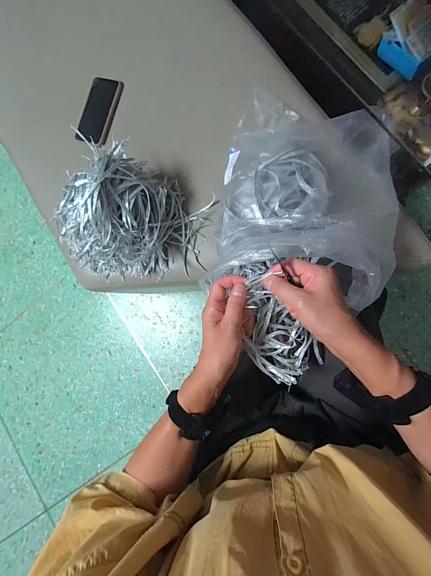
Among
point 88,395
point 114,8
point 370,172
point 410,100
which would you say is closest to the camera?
point 370,172

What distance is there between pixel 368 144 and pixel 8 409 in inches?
57.60

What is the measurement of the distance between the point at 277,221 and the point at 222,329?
0.606ft

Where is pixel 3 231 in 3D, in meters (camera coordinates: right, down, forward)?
(-0.901, -0.241, 1.083)

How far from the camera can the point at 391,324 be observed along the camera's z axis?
32.24 inches

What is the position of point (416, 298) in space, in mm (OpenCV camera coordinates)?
(634, 32, 805)

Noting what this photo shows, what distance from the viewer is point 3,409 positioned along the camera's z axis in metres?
1.040

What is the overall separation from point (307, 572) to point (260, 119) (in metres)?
0.590

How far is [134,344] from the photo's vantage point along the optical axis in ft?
3.144

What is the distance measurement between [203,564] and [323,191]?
45.4 cm

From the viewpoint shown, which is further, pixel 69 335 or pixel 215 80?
pixel 69 335

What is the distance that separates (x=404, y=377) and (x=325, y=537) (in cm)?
16.2

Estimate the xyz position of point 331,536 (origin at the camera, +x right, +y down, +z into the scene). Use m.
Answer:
(0.097, 0.208, 0.214)

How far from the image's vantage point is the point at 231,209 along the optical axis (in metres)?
0.442

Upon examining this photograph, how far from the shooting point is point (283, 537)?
208 millimetres

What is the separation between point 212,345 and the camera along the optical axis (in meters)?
0.311

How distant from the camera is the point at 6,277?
3.576ft

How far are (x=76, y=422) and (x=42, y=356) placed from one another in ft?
0.952

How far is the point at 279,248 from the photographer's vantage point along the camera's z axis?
31.2 cm

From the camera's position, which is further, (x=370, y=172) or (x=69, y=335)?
(x=69, y=335)

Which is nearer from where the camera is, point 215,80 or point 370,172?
point 370,172

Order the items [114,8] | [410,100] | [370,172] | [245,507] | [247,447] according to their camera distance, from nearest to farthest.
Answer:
[245,507] < [247,447] < [370,172] < [410,100] < [114,8]

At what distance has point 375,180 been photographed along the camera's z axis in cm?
46.0
